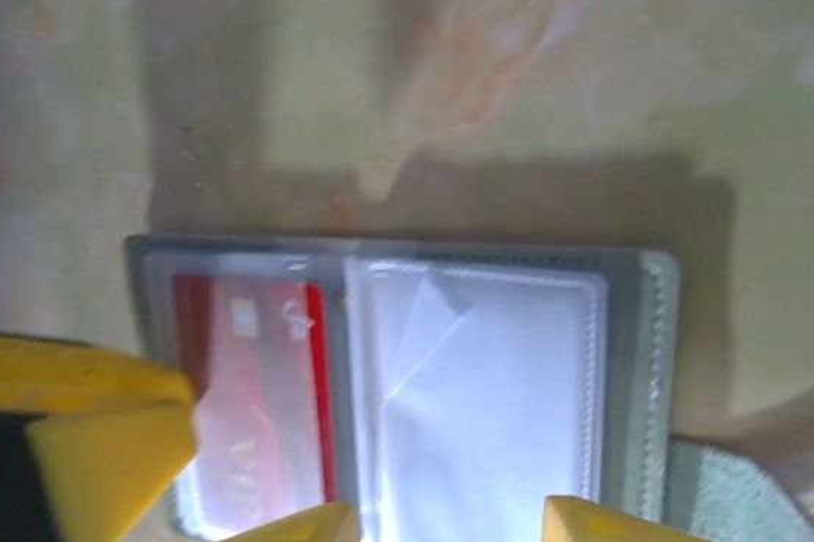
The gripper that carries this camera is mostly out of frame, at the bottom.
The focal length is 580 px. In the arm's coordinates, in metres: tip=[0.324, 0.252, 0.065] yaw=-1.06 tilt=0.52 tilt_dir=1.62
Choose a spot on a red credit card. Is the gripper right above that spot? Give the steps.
Red credit card: at (253, 344)
Where the gripper would land: (534, 427)
Error right in the picture: about -0.080 m
Error up in the picture: about 0.011 m
Picture right, in the arm's axes = (cos(yaw), sin(yaw)) = (cos(-1.06), sin(-1.06)) = (0.489, -0.872)
Picture up, in the arm's axes = (-sin(yaw), cos(yaw)) = (0.872, 0.489)
Move = error right * picture right + error up * picture up = -0.080 * (0.489, -0.872) + 0.011 * (0.872, 0.489) = (-0.030, 0.075) m
New position = tip + move = (0.324, 0.252) + (-0.030, 0.075) = (0.294, 0.327) m
Distance to move = sqrt((-0.030)^2 + 0.075^2) = 0.081 m
Lined up (within 0.02 m)? 0.081 >= 0.02, so no
